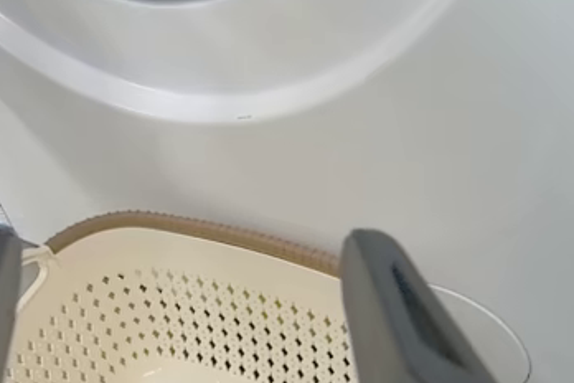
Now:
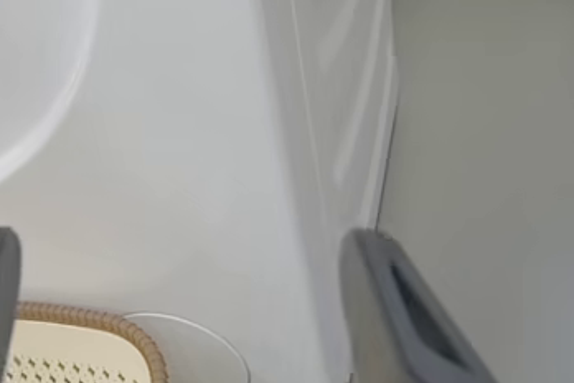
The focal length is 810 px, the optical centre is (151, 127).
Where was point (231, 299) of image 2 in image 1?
[548, 287]
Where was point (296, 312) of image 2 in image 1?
out of view
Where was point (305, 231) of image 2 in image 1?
out of view
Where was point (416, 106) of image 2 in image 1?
out of view
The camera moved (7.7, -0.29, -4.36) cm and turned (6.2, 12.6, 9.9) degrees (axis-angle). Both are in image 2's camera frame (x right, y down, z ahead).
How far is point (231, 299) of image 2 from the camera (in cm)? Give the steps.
In image 1: (548, 287)
Lens distortion: small
With the camera's turn undone = (548, 287) rotated by (-6.2, -12.6, -9.9) degrees = (379, 311)
Disparity in x = 379 - 231 = 148 px
Pixels from centre = 379 - 151 = 228 px
Depth = (focal length × move right - pixels from centre × move ahead) / disparity = (810 × 7.7 - 228 × (-4.36)) / 148 = (6237 - (-994.08)) / 148 = 7231.08 / 148 = 48.9 cm
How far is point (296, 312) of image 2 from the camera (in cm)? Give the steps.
In image 1: out of view, so can't triangulate
Estimated depth ≈ 47.5 cm
